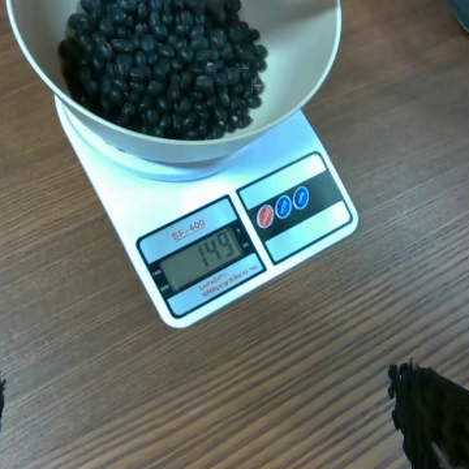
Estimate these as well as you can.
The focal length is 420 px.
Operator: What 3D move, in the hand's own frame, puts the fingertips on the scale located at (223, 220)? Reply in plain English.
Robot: Measured from the fingertips in the end effector's frame, the scale located at (223, 220) lies 0.9 cm to the right, 4.0 cm down and 17.9 cm forward.
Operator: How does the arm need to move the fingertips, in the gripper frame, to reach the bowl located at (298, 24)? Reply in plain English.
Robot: Using the gripper's own axes, the move from the fingertips to the bowl located at (298, 24) is 5.4 cm to the right, 7.5 cm up and 21.4 cm forward.
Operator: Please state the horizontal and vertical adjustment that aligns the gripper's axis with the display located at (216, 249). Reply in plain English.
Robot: The in-plane displacement from the gripper axis to the display located at (216, 249) amounts to 0.5 cm to the right and 5.6 cm down.
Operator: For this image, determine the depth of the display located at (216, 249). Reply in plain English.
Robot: The depth at the display located at (216, 249) is 27.2 cm.
